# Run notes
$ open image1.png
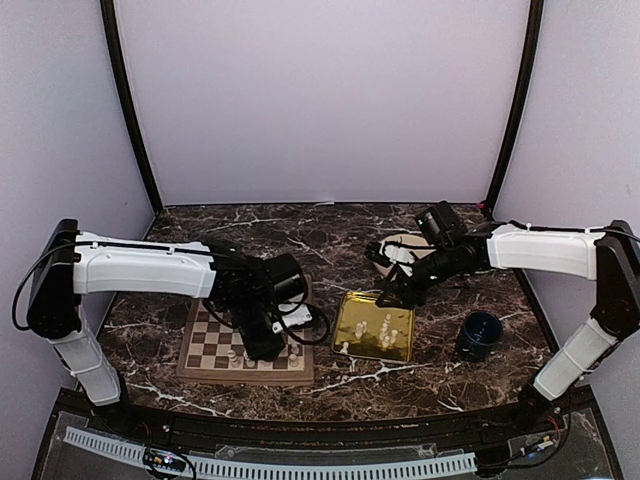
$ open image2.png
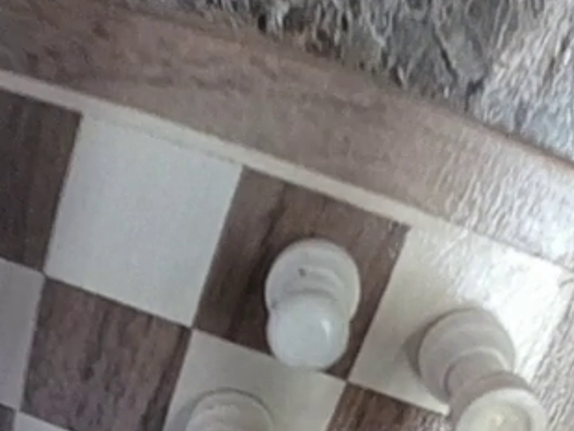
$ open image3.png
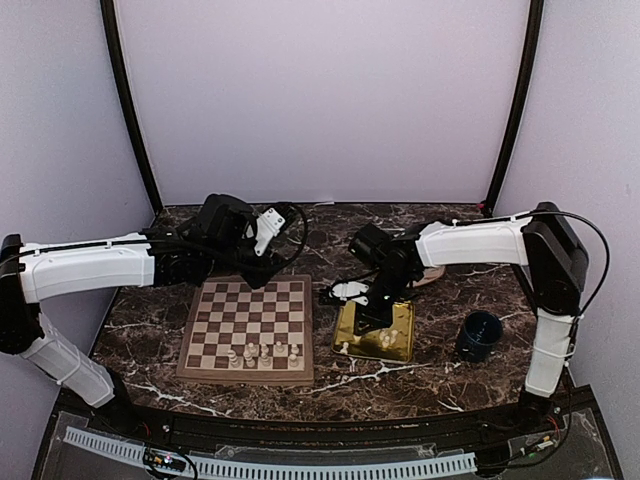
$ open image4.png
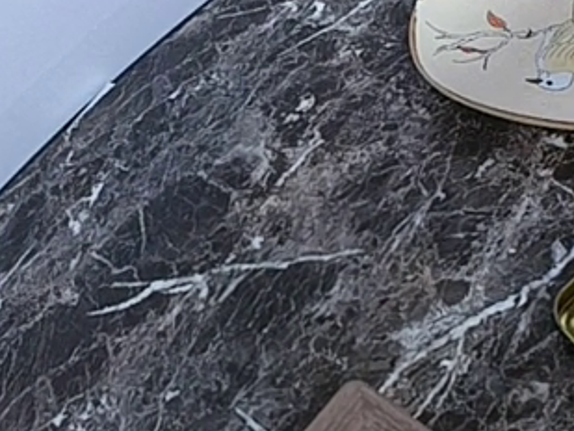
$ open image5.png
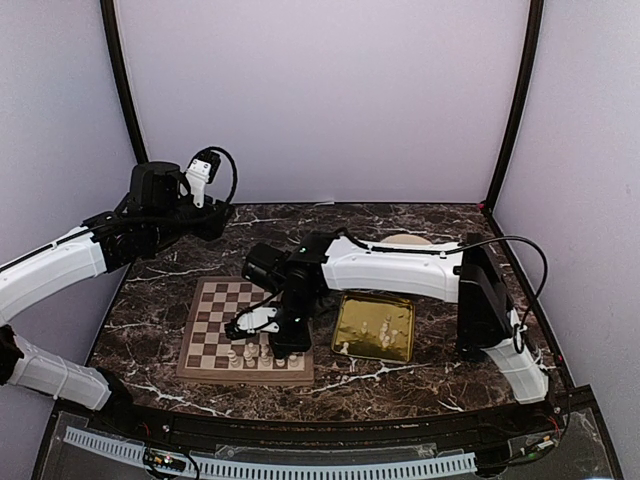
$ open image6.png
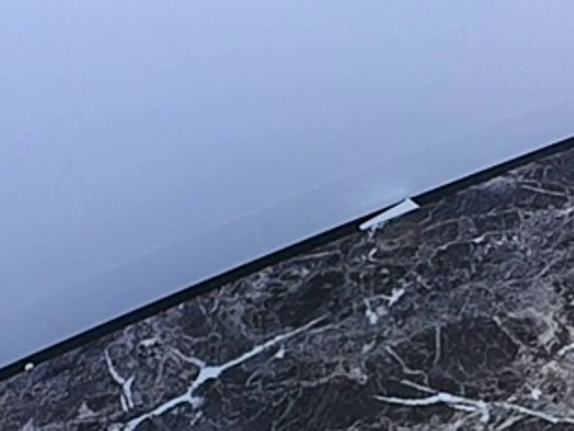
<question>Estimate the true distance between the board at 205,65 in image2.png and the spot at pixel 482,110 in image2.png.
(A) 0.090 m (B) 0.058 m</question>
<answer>(B)</answer>
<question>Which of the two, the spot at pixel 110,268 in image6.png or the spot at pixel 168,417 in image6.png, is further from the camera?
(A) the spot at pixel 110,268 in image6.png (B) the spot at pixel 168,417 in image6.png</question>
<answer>(A)</answer>
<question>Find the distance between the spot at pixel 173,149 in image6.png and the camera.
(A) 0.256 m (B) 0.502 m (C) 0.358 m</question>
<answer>(B)</answer>
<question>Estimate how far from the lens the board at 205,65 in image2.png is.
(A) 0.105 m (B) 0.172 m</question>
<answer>(A)</answer>
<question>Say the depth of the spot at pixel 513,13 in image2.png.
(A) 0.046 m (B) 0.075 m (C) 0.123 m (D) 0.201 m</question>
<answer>(C)</answer>
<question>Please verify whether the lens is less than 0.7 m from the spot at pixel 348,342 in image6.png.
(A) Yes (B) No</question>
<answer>(A)</answer>
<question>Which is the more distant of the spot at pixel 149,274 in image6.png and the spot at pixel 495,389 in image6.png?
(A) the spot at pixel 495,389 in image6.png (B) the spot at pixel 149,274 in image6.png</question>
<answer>(B)</answer>
